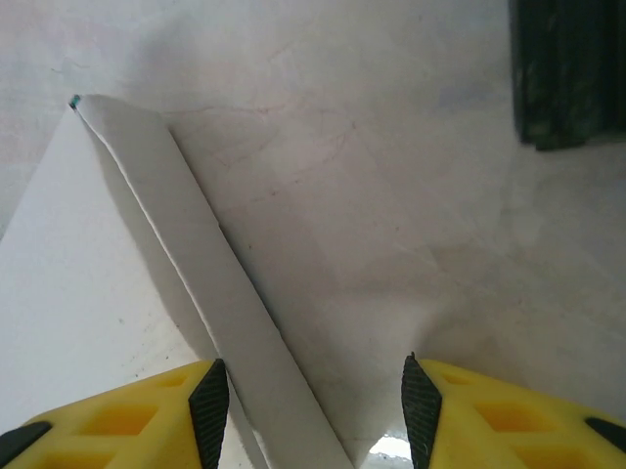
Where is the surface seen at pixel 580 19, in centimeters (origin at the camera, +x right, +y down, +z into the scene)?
(4.7, -3.7, 6.5)

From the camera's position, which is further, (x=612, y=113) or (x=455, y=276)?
(x=455, y=276)

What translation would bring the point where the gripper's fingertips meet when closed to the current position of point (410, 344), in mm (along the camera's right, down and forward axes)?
(24, -8, 4)

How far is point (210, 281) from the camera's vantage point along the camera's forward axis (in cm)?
10.8

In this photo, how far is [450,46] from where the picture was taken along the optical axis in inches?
3.19

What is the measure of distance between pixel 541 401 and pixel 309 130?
0.079m

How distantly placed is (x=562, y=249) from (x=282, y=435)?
0.258 ft

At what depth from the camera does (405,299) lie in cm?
9.6

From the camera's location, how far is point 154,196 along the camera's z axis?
0.109 metres

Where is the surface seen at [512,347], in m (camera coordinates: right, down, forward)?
(0.045, 0.024, 0.083)

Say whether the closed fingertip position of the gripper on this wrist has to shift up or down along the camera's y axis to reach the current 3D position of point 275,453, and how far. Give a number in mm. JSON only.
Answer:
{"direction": "down", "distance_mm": 19}

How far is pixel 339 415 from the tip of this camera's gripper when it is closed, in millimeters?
28

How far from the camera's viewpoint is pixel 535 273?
0.079 meters

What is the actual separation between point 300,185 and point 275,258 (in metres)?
0.024

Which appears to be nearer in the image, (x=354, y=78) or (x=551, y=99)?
(x=551, y=99)

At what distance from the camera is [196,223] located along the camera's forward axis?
11.5 cm

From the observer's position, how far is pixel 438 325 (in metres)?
0.092

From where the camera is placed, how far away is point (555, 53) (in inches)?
2.66

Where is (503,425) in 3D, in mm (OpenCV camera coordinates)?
(36, 35, 71)

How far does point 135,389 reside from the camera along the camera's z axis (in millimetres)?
74

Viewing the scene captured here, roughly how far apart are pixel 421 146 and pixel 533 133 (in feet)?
0.074

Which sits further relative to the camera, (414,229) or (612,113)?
(414,229)

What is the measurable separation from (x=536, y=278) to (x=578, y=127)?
0.100 ft

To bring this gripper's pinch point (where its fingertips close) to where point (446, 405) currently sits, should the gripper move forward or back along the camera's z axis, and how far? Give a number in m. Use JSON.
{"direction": "back", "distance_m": 0.026}

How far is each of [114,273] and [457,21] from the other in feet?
0.362

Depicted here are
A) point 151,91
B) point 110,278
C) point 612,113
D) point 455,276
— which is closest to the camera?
point 612,113

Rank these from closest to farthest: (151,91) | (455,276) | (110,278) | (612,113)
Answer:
(612,113), (455,276), (110,278), (151,91)
